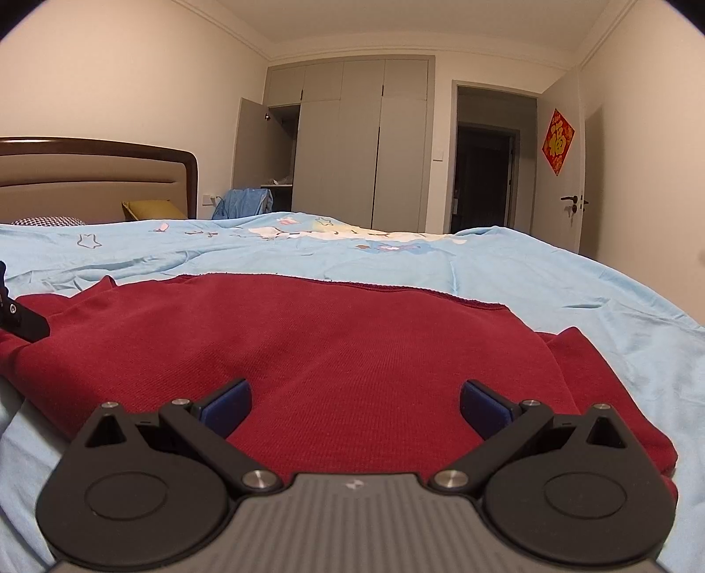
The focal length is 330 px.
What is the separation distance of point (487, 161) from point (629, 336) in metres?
4.37

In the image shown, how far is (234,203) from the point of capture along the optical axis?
267.4cm

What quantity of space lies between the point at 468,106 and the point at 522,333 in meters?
4.01

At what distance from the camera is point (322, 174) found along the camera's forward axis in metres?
2.94

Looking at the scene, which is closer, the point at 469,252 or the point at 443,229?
the point at 469,252

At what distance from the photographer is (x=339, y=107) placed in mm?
2741

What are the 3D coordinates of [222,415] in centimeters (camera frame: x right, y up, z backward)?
(-4.7, -3.8, -10.4)

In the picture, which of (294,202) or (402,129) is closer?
(402,129)

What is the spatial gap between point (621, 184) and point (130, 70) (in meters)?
3.53

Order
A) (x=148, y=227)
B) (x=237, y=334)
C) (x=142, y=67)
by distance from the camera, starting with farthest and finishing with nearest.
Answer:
(x=142, y=67), (x=148, y=227), (x=237, y=334)

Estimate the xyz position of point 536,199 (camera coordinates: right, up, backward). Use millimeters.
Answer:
(1599, 938, -2486)

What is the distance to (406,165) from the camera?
8.989 ft

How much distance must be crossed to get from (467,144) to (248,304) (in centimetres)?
445.5

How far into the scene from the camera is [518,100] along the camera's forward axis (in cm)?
245.4

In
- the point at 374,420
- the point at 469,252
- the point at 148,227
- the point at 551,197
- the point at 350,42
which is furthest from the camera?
the point at 350,42

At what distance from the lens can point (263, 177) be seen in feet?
10.57

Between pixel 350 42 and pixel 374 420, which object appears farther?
pixel 350 42

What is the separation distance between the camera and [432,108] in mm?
2545

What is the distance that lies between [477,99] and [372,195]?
5.848 ft

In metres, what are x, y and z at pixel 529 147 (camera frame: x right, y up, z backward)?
(2.179, 1.981, -3.334)

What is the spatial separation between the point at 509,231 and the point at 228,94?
2.73 meters

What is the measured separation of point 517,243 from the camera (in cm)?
97.0

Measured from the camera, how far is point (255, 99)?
9.155 ft
